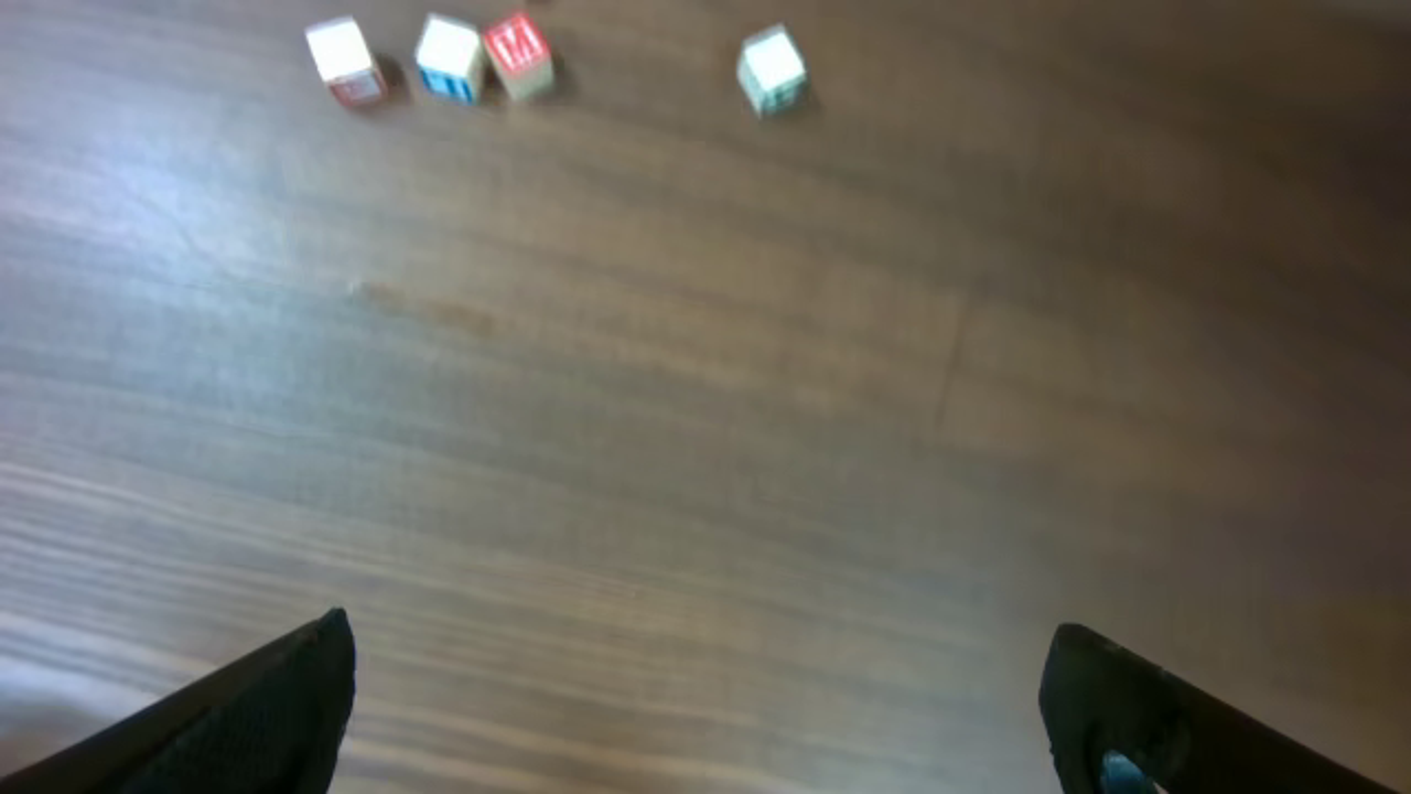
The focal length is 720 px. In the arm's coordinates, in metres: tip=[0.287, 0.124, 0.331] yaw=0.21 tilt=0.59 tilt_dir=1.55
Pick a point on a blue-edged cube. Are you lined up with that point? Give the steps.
Blue-edged cube: at (453, 62)
Where the gripper would land: (617, 532)
Offset right in the image: about -0.105 m
Offset up in the image: about 0.276 m
Image right, in the arm's axes = (cos(yaw), sin(yaw)) = (cos(0.21), sin(0.21)) = (0.978, 0.208)
Image up, in the arm's axes = (-sin(yaw), cos(yaw)) = (-0.208, 0.978)
Move = offset right * image right + offset up * image up = -0.105 * (0.978, 0.208) + 0.276 * (-0.208, 0.978) = (-0.160, 0.248) m
Target = tip + move = (0.287, 0.124) + (-0.160, 0.248) = (0.127, 0.372) m
Distance to move = sqrt((-0.160)^2 + 0.248^2) = 0.295 m
Lined up (within 0.02 m)? 0.295 >= 0.02, so no
